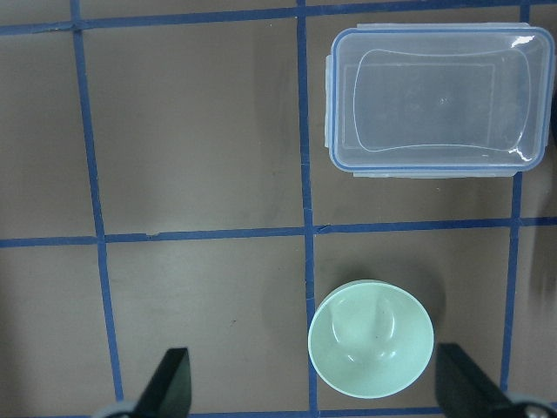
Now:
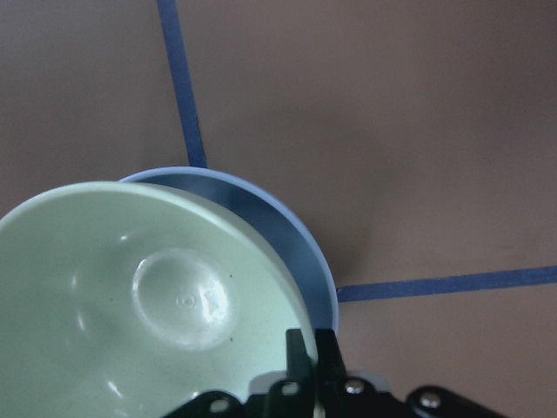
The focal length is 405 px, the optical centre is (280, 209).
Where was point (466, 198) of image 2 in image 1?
[216, 193]
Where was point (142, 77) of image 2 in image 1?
[67, 119]
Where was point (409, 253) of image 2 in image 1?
[191, 217]
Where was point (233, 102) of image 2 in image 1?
[111, 136]
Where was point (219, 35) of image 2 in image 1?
[107, 105]
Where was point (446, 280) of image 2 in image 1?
[208, 231]
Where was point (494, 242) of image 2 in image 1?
[229, 214]
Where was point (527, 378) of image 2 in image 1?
[245, 283]
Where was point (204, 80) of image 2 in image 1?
[98, 125]
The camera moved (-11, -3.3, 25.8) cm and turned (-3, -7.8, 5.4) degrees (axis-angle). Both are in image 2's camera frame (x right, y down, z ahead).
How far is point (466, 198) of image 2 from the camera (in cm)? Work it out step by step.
In image 1: (216, 193)
Lens distortion: small
With the camera's turn undone = (216, 193) rotated by (3, 7.8, -5.4) degrees = (269, 175)
Shift in x = 269 − 466 = -197 px
Pixels from centre = 269 − 280 = -11 px
Depth = (focal length × move right − pixels from centre × move ahead) ÷ shift = (405 × (-11) − (-11) × 25.8) ÷ (-197) = (-4455 − (-283.8)) ÷ (-197) = -4171.2 ÷ (-197) = 21.2 cm
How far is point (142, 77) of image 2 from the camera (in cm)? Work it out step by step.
In image 1: (67, 119)
Lens distortion: small
With the camera's turn undone = (67, 119) rotated by (3, 7.8, -5.4) degrees = (123, 120)
Shift in y = 120 − 77 = 43 px
Pixels from centre = 120 − 209 = -89 px
Depth = (focal length × move down − pixels from centre × move ahead) ÷ shift = (405 × (-3.3) − (-89) × 25.8) ÷ 43 = (-1336.5 − (-2296.2)) ÷ 43 = 959.7 ÷ 43 = 22.3 cm
